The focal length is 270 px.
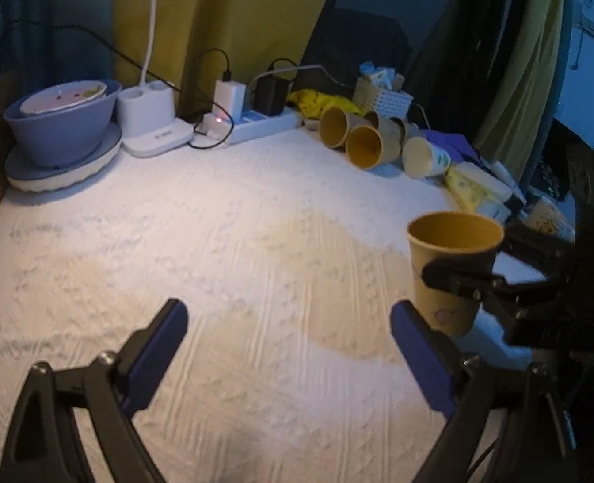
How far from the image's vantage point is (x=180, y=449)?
0.11 metres

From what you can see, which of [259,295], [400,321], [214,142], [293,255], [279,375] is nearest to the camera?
[400,321]

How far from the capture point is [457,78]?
32.61 inches

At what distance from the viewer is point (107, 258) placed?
0.594 ft

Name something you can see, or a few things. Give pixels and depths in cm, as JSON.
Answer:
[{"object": "plate", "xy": [65, 178], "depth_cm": 20.3}, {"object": "power strip", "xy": [253, 121], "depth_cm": 38.7}, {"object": "small white basket", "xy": [382, 97], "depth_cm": 45.8}, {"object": "cup", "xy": [443, 307], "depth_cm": 15.8}]

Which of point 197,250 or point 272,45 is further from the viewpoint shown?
point 272,45

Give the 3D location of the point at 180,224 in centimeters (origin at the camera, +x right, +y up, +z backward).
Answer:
(-10.6, 1.5, -23.3)

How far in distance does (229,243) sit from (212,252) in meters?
0.02

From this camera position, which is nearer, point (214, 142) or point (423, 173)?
point (214, 142)

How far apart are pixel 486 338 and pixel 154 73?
1.748ft

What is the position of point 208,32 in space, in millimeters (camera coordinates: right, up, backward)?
(-130, 313, -300)

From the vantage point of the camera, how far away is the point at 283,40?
37.1 centimetres

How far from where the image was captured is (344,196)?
339 millimetres

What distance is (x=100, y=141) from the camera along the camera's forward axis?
0.25 meters

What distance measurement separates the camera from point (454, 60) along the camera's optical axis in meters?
0.83

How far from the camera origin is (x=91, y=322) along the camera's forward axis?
141 mm

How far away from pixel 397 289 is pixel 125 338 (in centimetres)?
23.2

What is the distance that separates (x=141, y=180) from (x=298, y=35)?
1.194ft
